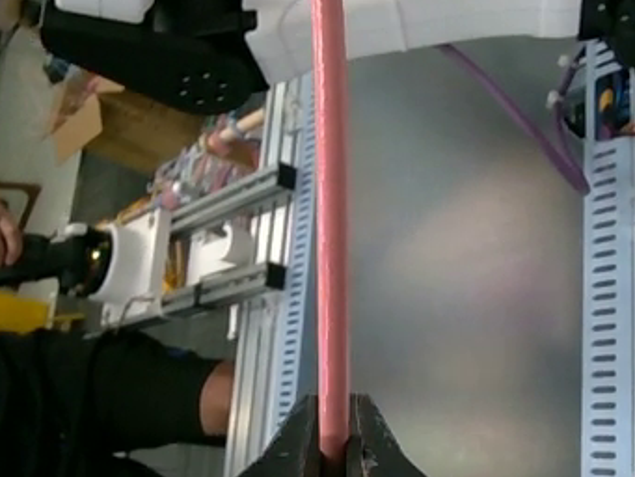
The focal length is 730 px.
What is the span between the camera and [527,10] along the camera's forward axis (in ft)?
1.400

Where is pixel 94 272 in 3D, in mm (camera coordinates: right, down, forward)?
(-305, 49, 1014)

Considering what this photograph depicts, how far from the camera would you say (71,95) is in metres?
3.041

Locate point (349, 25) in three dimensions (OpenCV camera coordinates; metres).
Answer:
(0.019, -0.124, 0.442)

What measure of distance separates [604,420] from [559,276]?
11.4cm

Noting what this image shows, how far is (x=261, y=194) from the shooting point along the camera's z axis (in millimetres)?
872

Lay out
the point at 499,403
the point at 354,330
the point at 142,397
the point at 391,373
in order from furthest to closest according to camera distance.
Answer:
1. the point at 142,397
2. the point at 354,330
3. the point at 391,373
4. the point at 499,403

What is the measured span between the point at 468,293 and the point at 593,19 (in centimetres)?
25.3

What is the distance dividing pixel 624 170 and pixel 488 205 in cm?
12.7

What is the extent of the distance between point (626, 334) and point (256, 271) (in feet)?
1.469

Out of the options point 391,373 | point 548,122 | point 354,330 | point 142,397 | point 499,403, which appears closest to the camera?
point 499,403

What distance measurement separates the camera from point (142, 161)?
9.531 feet

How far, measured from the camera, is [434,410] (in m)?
0.602

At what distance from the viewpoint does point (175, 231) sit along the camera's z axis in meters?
1.034

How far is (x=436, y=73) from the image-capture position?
719 mm

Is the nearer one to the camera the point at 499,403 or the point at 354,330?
the point at 499,403

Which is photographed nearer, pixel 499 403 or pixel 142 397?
pixel 499 403

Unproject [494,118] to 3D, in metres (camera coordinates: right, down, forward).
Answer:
(0.154, -0.103, 0.639)

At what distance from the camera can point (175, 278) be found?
1030 millimetres

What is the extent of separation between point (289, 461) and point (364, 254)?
2.083 feet

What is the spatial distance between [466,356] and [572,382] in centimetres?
10.5

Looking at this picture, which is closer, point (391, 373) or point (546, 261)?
point (546, 261)

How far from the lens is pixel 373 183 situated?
0.751 meters
